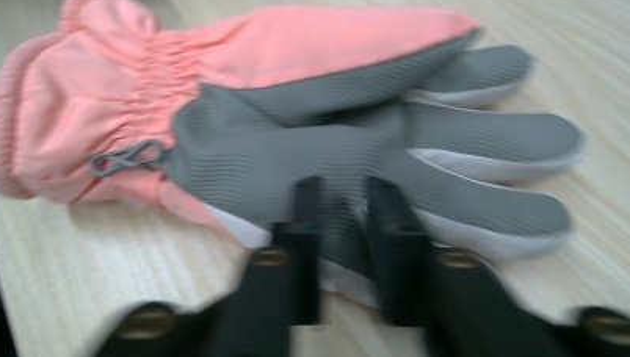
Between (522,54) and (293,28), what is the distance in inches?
3.74

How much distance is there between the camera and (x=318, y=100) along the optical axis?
12.4 centimetres

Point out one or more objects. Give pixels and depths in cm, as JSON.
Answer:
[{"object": "pink-and-grey glove", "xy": [292, 122], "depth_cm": 12.9}]

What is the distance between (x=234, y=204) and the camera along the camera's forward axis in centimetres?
11.8

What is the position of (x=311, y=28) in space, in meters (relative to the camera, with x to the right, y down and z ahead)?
(-0.001, -0.055, 0.124)

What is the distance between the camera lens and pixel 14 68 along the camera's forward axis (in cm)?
11.6

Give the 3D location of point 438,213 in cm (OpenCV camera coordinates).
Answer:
(4.1, 1.2, 11.3)

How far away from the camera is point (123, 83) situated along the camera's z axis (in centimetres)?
12.5

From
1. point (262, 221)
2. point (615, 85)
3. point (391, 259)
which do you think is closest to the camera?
point (391, 259)

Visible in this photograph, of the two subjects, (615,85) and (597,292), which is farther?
(615,85)

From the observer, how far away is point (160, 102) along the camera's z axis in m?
0.127

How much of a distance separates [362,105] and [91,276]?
0.422ft

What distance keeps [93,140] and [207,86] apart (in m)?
0.044

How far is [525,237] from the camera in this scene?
0.379ft

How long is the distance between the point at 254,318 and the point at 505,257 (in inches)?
4.09

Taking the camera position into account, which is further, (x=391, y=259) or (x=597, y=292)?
(x=597, y=292)

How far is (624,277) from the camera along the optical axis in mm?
133

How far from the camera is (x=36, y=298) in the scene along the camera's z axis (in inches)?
5.26
